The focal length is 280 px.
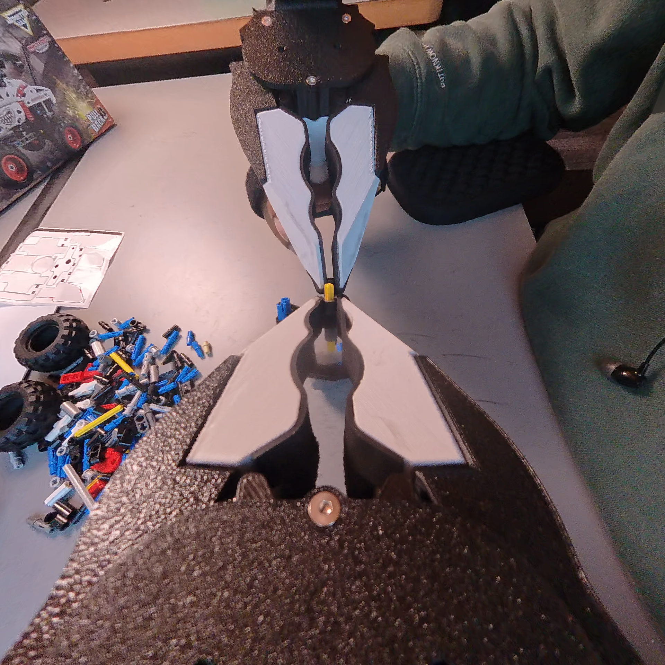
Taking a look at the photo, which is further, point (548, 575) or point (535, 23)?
point (535, 23)

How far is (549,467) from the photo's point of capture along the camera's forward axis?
0.19 meters

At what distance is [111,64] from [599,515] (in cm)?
87.4

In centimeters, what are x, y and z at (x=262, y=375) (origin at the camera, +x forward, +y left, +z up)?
(8.8, 2.2, -1.4)

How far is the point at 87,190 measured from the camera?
0.38 metres

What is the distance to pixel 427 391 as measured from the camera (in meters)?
0.08

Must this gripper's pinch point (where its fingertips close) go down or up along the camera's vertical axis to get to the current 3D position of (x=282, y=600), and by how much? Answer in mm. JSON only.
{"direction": "down", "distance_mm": 54}

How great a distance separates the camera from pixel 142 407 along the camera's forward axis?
229mm

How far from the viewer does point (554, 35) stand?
247mm

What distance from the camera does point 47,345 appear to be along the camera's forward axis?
0.872ft

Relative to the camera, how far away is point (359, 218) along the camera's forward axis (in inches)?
5.88

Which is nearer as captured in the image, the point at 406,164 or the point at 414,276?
the point at 414,276

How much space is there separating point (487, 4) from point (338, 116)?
60.8 cm

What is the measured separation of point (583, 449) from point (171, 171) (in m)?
0.53

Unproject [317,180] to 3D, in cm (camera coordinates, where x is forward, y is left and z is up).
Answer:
(19.1, 1.0, 10.4)

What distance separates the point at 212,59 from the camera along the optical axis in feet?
1.57

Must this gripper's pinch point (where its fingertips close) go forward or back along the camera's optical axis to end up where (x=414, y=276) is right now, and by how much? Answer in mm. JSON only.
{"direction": "forward", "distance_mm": 120}

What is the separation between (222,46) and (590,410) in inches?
27.03

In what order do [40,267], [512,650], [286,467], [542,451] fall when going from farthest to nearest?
[40,267] → [542,451] → [286,467] → [512,650]

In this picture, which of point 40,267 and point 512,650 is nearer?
point 512,650

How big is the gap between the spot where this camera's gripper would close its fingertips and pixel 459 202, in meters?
0.22

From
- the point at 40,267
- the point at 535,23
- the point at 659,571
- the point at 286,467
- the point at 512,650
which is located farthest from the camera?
the point at 40,267

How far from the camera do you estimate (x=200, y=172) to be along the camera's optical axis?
1.230 ft

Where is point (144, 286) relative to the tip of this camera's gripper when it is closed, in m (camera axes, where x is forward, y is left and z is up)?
(0.146, 0.201, 0.034)

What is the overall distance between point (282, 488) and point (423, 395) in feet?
0.53

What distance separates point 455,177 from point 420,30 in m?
0.36

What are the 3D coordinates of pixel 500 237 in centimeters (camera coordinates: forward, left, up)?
(28.3, -17.0, 9.6)
